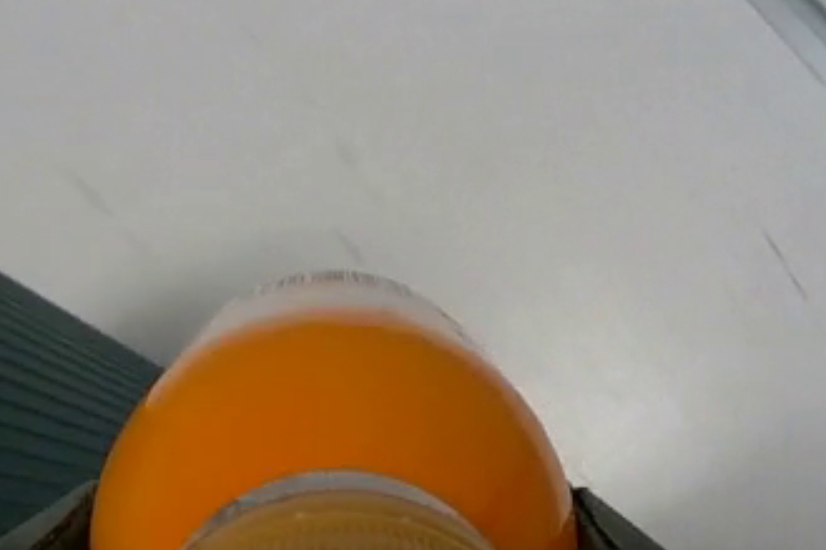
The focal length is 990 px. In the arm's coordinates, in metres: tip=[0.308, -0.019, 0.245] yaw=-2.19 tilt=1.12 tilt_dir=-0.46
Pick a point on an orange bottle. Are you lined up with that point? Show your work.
Orange bottle: at (335, 415)
Going straight down, the gripper lands at: (340, 511)
Offset right in the image ≈ 0.014 m
Offset up in the image ≈ 0.006 m
Image right, in the arm's axes = (cos(yaw), sin(yaw)) = (cos(-2.19), sin(-2.19)) = (-0.580, -0.814)
Image up, in the arm's axes = (-sin(yaw), cos(yaw)) = (0.814, -0.580)
Move = offset right · image right + offset up · image up = 0.014 · (-0.580, -0.814) + 0.006 · (0.814, -0.580) = (-0.003, -0.015) m
Target = tip + move = (0.308, -0.019) + (-0.003, -0.015) = (0.305, -0.034) m
Length of the move = √((-0.003)² + (-0.015)²) = 0.015 m
Lined up (within 0.02 m)? 0.015 < 0.02, so yes
